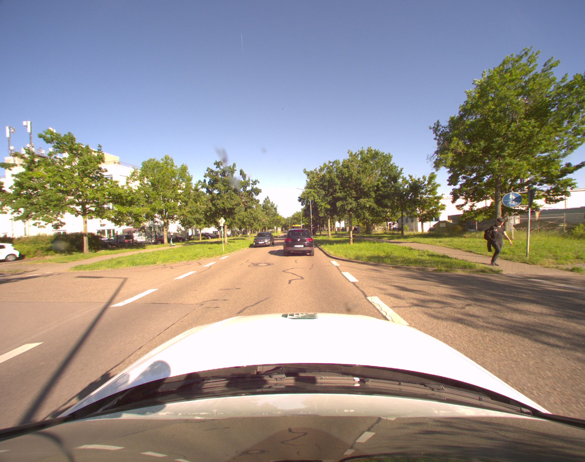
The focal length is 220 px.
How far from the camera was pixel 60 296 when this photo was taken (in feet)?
20.3

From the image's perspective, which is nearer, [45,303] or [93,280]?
[45,303]

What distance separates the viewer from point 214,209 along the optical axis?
2220 centimetres

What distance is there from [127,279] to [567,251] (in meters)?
18.0

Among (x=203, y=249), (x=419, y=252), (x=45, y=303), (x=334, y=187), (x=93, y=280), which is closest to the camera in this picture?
(x=45, y=303)

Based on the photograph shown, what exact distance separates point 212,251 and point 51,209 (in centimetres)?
1082

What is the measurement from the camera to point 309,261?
35.9ft

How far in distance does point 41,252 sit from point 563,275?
32783 mm

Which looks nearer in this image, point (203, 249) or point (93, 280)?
point (93, 280)

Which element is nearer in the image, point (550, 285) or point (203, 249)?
point (550, 285)

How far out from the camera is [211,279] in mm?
7408

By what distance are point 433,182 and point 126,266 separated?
33.2 m

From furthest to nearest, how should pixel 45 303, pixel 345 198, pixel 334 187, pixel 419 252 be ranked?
pixel 345 198 > pixel 334 187 > pixel 419 252 > pixel 45 303

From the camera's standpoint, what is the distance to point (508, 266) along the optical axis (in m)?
8.12

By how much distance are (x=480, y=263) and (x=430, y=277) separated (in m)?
3.53

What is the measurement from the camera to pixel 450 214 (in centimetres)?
4273

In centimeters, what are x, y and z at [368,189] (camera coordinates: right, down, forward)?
(520, -289, 1593)

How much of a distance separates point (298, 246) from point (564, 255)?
11.0 metres

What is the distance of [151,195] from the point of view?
2756 cm

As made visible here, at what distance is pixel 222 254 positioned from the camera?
52.5 feet

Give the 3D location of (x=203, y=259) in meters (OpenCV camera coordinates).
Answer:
(-5.99, 1.89, 14.08)

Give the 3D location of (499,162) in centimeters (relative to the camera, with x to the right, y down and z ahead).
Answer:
(1061, -349, 1146)

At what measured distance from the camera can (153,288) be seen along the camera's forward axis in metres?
6.46
